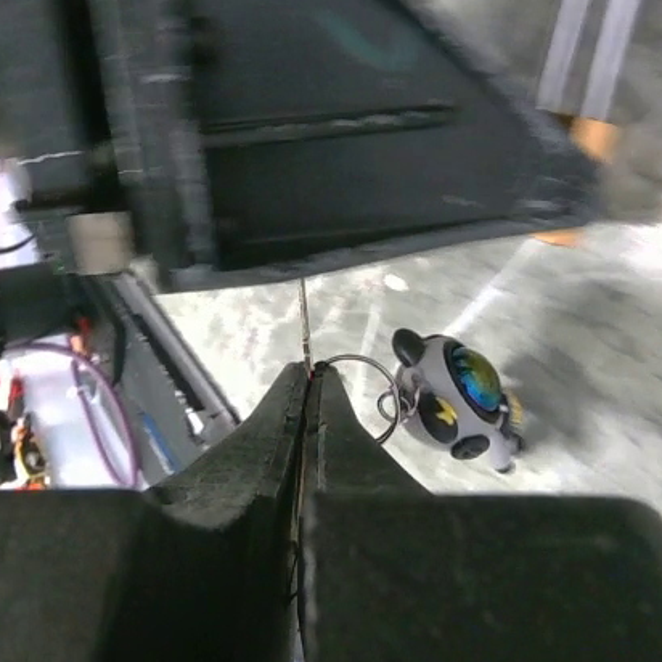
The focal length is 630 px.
what is distance of the small toy fob to the camera
Measure in mm. Leave out the unit.
=> 159
Grasp planning: width of the small toy fob? Measure in mm. Leave out the unit.
=> 35
